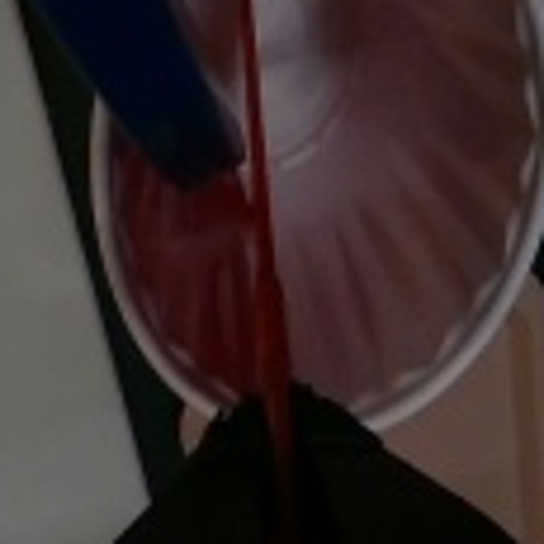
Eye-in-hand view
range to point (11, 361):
29 centimeters
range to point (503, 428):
34 centimeters
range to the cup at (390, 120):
24 centimeters
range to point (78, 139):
27 centimeters
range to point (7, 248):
27 centimeters
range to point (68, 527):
31 centimeters
